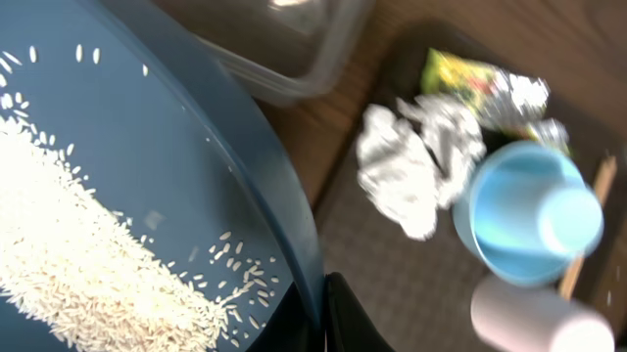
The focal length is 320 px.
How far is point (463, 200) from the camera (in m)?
0.273
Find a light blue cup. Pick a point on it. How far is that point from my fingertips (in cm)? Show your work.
Where the fingertips would meet: at (312, 288), depth ~ 9.5 cm
Light blue cup: at (527, 174), depth ~ 26.2 cm
Ahead = object depth - fingertip depth = 26.2 - 9.5 = 16.7 cm
Right of the fingertips ~ 17.7 cm
Down from the fingertips ~ -3.5 cm
Straight-line distance = sqrt(ahead**2 + right**2 + down**2) = sqrt(16.7**2 + 17.7**2 + (-3.5)**2) = 24.6 cm
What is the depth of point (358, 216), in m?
0.291
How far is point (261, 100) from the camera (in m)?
0.277
